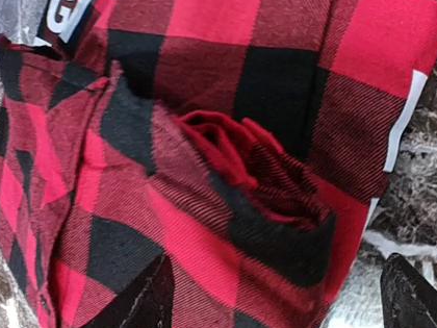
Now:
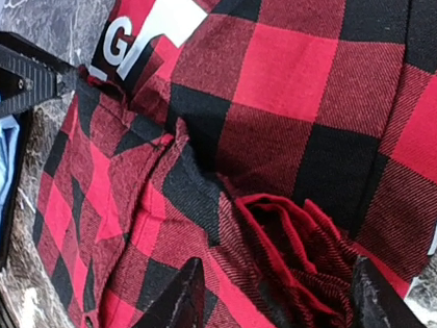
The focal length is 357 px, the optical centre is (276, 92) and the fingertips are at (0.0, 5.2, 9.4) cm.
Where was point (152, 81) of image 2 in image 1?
[91, 34]
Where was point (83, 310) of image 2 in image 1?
[37, 289]
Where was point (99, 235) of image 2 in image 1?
[44, 200]
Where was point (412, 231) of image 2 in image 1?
[363, 145]
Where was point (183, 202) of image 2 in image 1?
[118, 134]
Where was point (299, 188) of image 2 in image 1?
[238, 114]
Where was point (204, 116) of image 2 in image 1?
[139, 54]
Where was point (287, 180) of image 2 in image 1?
[225, 107]
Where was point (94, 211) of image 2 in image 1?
[39, 176]
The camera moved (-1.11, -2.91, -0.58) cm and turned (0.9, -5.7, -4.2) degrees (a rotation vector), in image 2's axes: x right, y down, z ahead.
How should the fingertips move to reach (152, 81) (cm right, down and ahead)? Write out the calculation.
Same point in image 1: (91, 34)
Lens distortion: too large to triangulate
Depth by eye ≈ 18.9 cm
Right of the camera ≈ -6.9 cm
Down from the camera ≈ -0.6 cm
Offset = (right, down, depth) − fingertips = (-6.9, -0.6, 18.9) − (0.0, 5.2, 9.4) = (-6.9, -5.8, 9.5) cm
Is that point where the fingertips would close? no
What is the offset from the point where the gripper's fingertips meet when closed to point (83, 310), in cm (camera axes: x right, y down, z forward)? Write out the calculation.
Same point in image 1: (37, 289)
Lens distortion: too large to triangulate
Depth by eye ≈ 17.4 cm
Right of the camera ≈ -12.3 cm
Down from the camera ≈ 13.9 cm
Offset = (right, down, depth) − fingertips = (-12.3, 13.9, 17.4) − (0.0, 5.2, 9.4) = (-12.3, 8.7, 8.0) cm
Is that point where the fingertips would close? no
